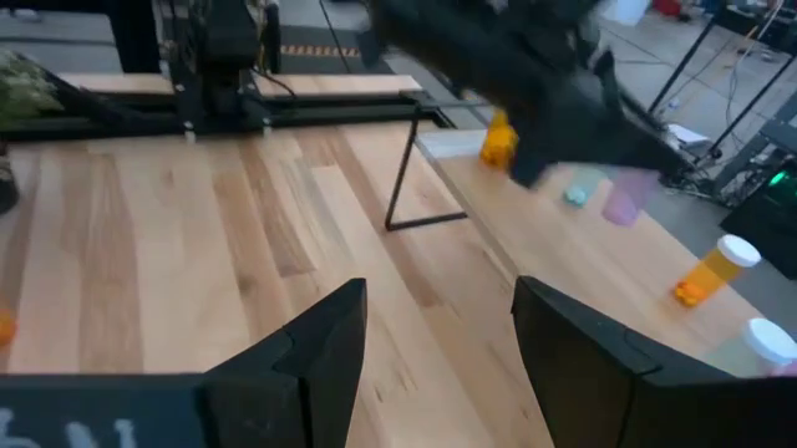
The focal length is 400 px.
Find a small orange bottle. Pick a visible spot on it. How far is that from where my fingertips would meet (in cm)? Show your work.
Where the fingertips would meet: at (443, 293), depth ≈ 10.9 cm
Small orange bottle: at (735, 255), depth ≈ 29.0 cm
Ahead = object depth − fingertip depth = 29.0 − 10.9 = 18.1 cm
Right of the fingertips ≈ 23.1 cm
Down from the fingertips ≈ 0.4 cm
Distance = √(ahead² + right² + down²) = √(18.1² + 23.1² + 0.4²) = 29.3 cm
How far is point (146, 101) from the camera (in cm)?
58.6
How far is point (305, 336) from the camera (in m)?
0.071
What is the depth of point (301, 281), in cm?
44.0
